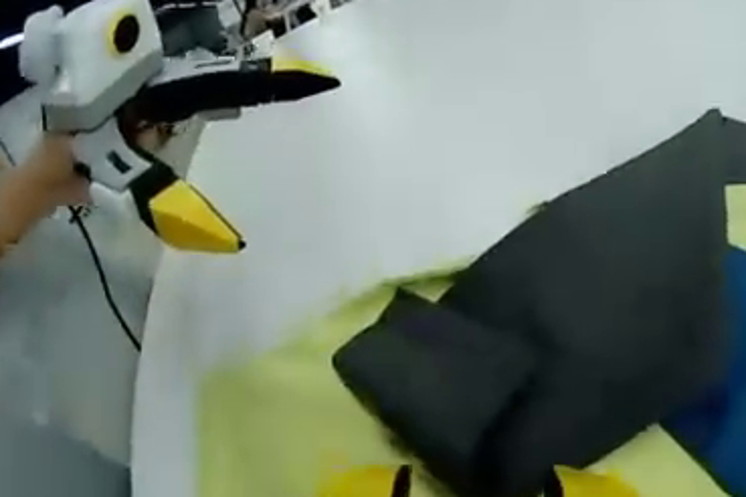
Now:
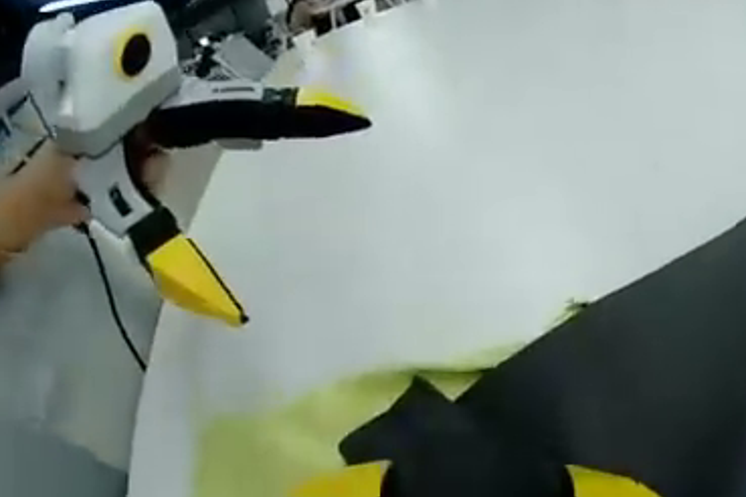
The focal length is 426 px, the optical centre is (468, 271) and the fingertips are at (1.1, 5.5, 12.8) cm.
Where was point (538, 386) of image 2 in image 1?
[510, 273]
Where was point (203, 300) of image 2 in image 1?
[201, 230]
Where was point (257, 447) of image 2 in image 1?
[256, 389]
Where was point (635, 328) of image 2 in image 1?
[594, 218]
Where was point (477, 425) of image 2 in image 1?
[459, 318]
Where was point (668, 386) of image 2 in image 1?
[629, 261]
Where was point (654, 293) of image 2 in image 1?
[607, 190]
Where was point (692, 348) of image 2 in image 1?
[647, 229]
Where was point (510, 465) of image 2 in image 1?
[492, 350]
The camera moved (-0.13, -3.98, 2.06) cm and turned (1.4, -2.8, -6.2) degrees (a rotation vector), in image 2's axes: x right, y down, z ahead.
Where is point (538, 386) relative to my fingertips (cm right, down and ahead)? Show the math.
Same point in image 1: (510, 273)
Lens distortion: small
Without the rotation = (510, 273) rotated by (-1.4, 2.8, 6.2) degrees = (530, 289)
Parallax in y = 289 - 386 = -97 px
Pixels from centre = 289 - 271 = 18 px
Depth = (focal length · move down - pixels from centre · move ahead) / parallax = (426 · (-3.98) - 18 · 2.06) / (-97) = (-1695.48 - 37.08) / (-97) = -1732.56 / (-97) = 17.9 cm
Right of the camera ≈ 3.0 cm
Down from the camera ≈ 5.0 cm
From the fingertips = (right, down, depth) - fingertips = (3.0, 5.0, 17.9) - (1.1, 5.5, 12.8) = (1.9, -0.5, 5.1) cm
Between the fingers? no
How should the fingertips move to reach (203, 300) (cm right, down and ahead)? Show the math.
Same point in image 1: (201, 230)
Lens distortion: too large to triangulate
Estimated depth ≈ 15.0 cm
Right of the camera ≈ -10.9 cm
Down from the camera ≈ 1.2 cm
From the fingertips = (right, down, depth) - fingertips = (-10.9, 1.2, 15.0) - (1.1, 5.5, 12.8) = (-12.0, -4.3, 2.2) cm
Between the fingers? no
